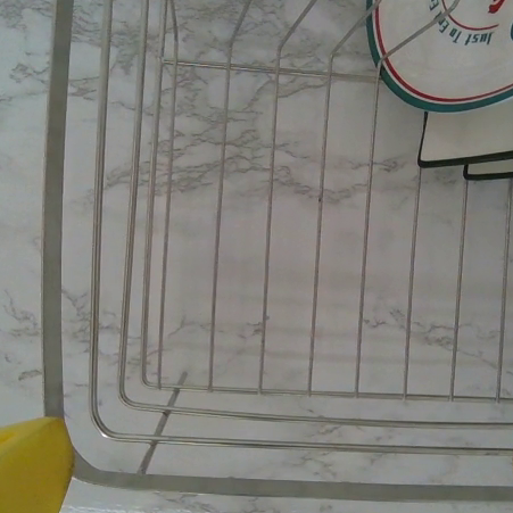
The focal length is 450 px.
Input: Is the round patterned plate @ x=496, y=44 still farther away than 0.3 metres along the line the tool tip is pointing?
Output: no
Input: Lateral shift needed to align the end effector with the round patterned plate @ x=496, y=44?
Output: 9.7 centimetres to the right
